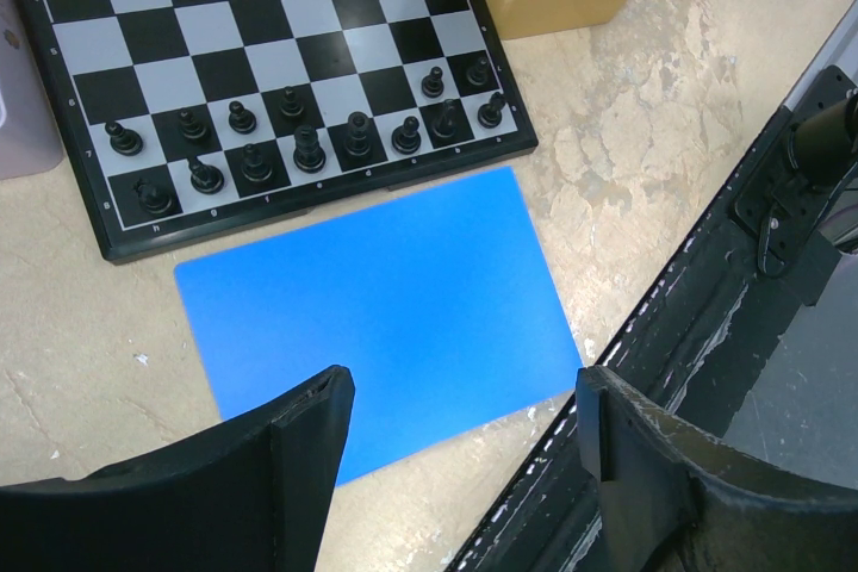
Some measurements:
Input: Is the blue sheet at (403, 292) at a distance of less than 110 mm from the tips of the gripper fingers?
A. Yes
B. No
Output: B.
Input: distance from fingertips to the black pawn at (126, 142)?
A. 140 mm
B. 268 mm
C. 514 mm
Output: B.
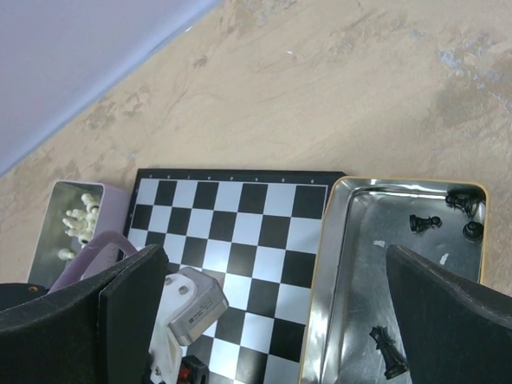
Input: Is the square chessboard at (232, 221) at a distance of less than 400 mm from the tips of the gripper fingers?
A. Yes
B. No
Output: A.
